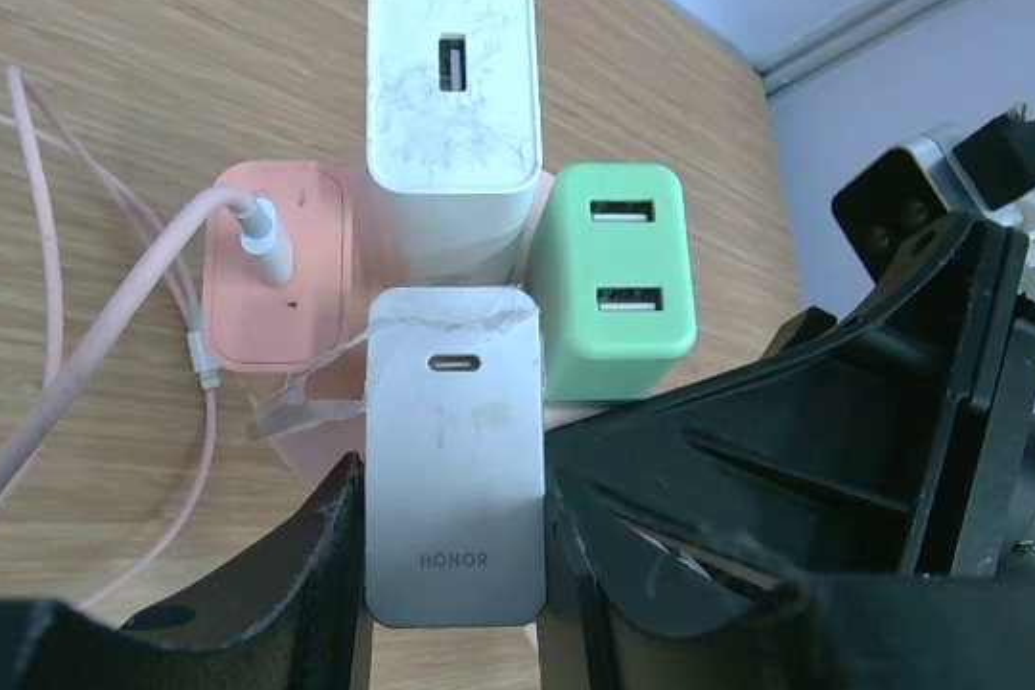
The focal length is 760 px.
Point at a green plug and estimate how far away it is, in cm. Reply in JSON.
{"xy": [610, 267], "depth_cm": 14.0}
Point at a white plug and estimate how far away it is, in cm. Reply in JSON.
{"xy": [265, 238], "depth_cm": 14.4}
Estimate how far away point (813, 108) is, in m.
0.688
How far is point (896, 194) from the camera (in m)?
0.230
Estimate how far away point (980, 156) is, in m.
0.212
